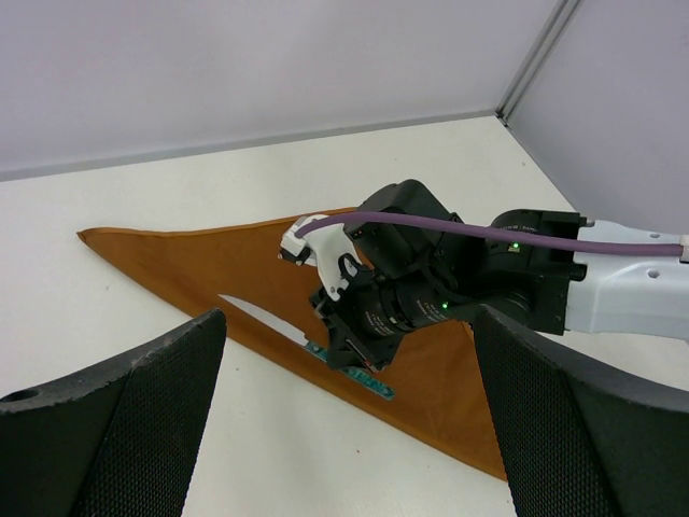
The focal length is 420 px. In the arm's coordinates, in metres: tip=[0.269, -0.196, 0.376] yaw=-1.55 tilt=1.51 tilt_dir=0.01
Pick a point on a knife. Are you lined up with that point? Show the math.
Knife: pixel (254, 311)
Spot straight below the gripper: (277, 481)
Offset right in the picture ≈ -0.048 m
Offset up in the picture ≈ 0.191 m
Picture right, in the arm's axes = (cos(yaw), sin(yaw)) = (cos(-1.55), sin(-1.55)) = (0.021, -1.000)
Picture up, in the arm's axes = (-sin(yaw), cos(yaw)) = (1.000, 0.021)
Move = offset right × picture right + offset up × picture up = -0.048 × (0.021, -1.000) + 0.191 × (1.000, 0.021) = (0.190, 0.052) m
Goal = tip + move = (0.269, -0.196) + (0.190, 0.052) = (0.459, -0.144) m
Length of the move = √(0.190² + 0.052²) = 0.197 m
Lined up (within 0.02 m)? 0.197 ≥ 0.02, so no
